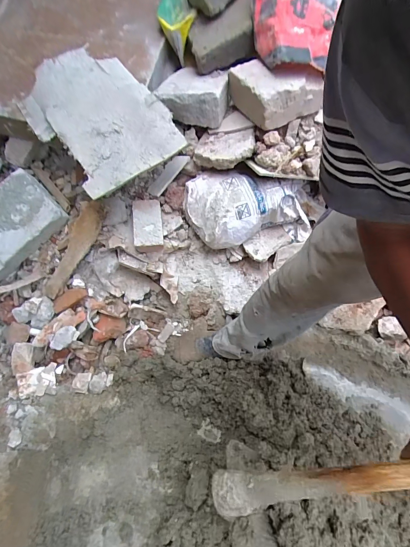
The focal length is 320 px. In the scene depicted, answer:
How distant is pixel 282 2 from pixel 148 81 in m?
0.407

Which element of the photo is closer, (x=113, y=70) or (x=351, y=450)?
(x=351, y=450)

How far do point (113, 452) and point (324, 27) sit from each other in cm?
122.8

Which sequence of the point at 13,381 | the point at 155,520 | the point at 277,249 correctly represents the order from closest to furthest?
the point at 155,520
the point at 13,381
the point at 277,249

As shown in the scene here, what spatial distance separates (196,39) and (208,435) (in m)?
1.173

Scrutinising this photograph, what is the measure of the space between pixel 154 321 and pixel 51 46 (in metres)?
0.873

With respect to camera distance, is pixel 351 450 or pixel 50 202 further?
pixel 50 202

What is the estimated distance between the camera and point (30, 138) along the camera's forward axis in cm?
93.7

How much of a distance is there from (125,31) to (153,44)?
0.285 feet

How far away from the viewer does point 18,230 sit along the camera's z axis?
90.5cm

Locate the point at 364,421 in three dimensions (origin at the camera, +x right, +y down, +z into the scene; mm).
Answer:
(431, 402, 861)

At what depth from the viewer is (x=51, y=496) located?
75.1cm

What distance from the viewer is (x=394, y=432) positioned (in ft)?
2.806

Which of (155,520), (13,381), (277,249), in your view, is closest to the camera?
(155,520)

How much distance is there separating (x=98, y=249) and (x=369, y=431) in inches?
35.63

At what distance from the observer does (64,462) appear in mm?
799

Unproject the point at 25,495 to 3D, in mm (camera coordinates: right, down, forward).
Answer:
(-417, 516, 738)

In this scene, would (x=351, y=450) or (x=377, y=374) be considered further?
(x=377, y=374)

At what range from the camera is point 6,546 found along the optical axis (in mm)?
679

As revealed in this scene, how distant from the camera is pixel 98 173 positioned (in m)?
0.823

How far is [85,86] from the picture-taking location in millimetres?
870

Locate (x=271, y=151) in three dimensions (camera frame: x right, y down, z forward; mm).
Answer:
(188, -342, 893)

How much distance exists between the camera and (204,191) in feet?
3.104
